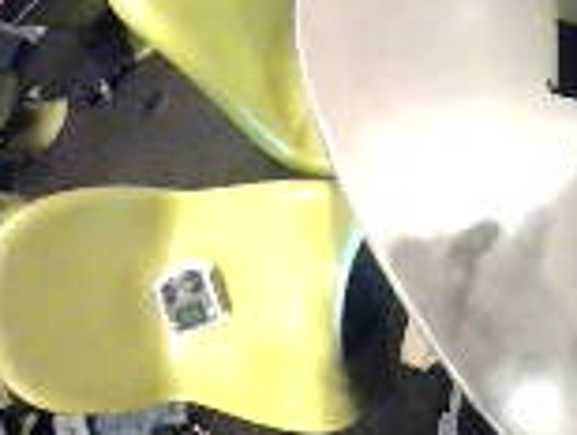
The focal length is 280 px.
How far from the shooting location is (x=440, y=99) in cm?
18.2

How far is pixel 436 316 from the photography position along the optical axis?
155mm

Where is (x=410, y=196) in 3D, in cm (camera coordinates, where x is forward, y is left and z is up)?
(17.7, -7.7, 1.6)

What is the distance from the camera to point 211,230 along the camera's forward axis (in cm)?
60.6

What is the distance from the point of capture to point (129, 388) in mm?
475

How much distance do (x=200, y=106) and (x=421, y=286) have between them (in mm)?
1434

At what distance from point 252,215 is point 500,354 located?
0.490m

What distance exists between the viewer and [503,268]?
0.147 metres

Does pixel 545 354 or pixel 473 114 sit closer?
pixel 545 354

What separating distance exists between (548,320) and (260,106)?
419 mm

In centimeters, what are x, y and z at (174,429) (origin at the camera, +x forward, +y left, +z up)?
(81.3, 45.6, -77.1)

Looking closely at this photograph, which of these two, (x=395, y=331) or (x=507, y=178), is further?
(x=395, y=331)

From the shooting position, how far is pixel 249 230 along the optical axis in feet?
1.876

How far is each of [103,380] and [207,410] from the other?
77.8cm

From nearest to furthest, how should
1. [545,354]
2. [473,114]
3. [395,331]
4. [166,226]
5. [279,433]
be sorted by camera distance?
[545,354]
[473,114]
[166,226]
[395,331]
[279,433]

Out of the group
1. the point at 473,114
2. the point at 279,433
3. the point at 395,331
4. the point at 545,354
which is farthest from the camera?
the point at 279,433

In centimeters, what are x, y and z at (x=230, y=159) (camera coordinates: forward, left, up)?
(123.6, 24.6, 25.6)

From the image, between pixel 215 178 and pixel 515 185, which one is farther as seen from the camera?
pixel 215 178

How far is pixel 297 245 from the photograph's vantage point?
0.530 metres

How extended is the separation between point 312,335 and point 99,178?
1674 mm

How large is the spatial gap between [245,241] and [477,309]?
1.552ft

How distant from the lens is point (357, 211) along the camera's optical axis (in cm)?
18.7

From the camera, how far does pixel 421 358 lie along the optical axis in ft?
2.245
